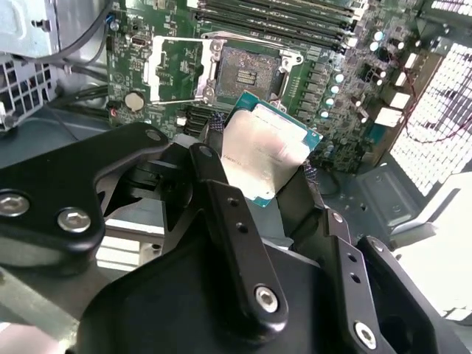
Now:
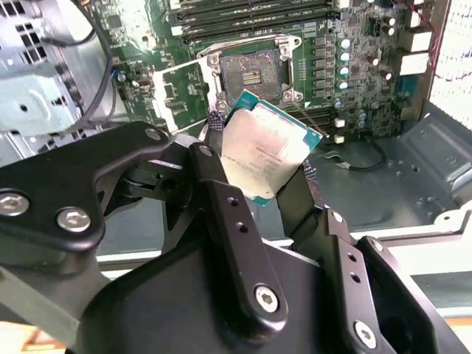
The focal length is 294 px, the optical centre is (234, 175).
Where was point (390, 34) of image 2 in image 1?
[378, 84]
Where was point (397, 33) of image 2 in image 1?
[382, 85]
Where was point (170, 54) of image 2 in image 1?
[175, 23]
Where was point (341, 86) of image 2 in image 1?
[322, 114]
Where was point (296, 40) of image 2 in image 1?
[298, 57]
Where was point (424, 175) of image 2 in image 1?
[369, 215]
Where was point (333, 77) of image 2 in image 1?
[318, 104]
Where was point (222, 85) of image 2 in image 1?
[216, 74]
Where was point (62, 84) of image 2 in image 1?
[51, 7]
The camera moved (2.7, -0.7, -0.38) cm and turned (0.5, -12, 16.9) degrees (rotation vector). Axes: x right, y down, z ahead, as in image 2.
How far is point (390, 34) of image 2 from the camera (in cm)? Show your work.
In image 1: (378, 84)
Lens distortion: small
Without the rotation = (378, 84) rotated by (-0.5, 12, -16.9) degrees = (424, 23)
Shift in x = 424 - 390 = 34 px
Pixels from centre = 424 - 234 = 190 px
Depth = (focal length * move right - pixels from centre * move ahead) / shift = (294 * 2.7 - 190 * (-0.38)) / 34 = (793.8 - (-72.2)) / 34 = 866 / 34 = 25.5 cm
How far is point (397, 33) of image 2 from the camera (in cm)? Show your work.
In image 1: (382, 85)
Lens distortion: small
Without the rotation = (382, 85) rotated by (-0.5, 12, -16.9) degrees = (429, 22)
Shift in x = 429 - 397 = 32 px
Pixels from centre = 429 - 234 = 195 px
Depth = (focal length * move right - pixels from centre * move ahead) / shift = (294 * 2.7 - 195 * (-0.38)) / 32 = (793.8 - (-74.1)) / 32 = 867.9 / 32 = 27.1 cm
